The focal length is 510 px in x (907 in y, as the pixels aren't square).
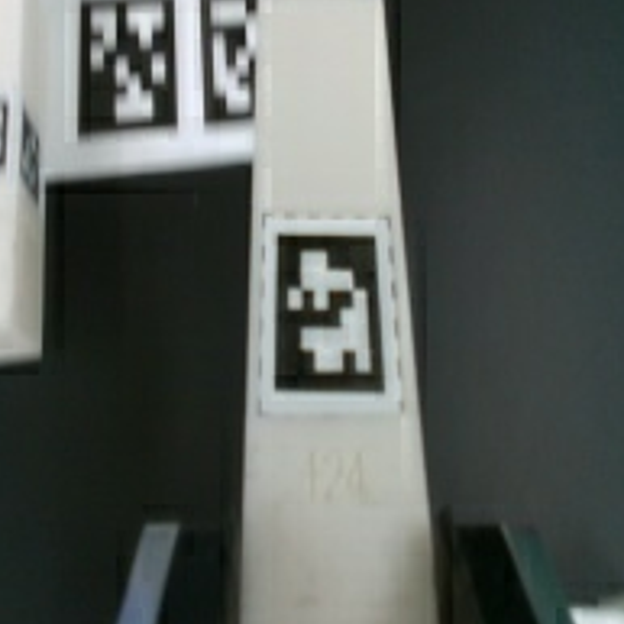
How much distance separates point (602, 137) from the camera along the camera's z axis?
280 mm

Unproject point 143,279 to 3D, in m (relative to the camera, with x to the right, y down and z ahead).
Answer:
(-0.080, -0.009, 0.241)

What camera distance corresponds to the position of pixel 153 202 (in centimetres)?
24.8

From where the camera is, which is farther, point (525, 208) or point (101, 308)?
point (525, 208)

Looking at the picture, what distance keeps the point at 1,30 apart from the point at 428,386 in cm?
21.4

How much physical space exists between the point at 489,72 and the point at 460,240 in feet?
0.199

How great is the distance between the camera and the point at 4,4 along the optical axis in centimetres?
22.4

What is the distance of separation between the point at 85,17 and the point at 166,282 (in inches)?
3.68

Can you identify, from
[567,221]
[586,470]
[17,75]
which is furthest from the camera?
[567,221]

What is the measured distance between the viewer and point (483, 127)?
27.4 centimetres

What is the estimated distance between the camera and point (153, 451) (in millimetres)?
229

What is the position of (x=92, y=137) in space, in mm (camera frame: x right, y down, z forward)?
(-109, -49, 251)

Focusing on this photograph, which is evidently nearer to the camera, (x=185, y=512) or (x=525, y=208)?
(x=185, y=512)

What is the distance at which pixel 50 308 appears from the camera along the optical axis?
0.235 metres

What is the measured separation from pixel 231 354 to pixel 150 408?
0.039 metres

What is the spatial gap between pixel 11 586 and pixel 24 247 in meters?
0.080

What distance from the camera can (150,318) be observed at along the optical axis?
0.238 metres

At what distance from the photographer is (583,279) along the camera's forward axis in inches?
10.39

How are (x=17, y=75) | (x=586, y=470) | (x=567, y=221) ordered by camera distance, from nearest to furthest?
(x=17, y=75) → (x=586, y=470) → (x=567, y=221)

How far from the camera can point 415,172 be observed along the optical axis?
265mm

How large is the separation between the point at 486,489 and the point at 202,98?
0.176 metres

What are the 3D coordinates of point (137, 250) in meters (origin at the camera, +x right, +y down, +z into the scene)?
(-0.084, -0.017, 0.243)
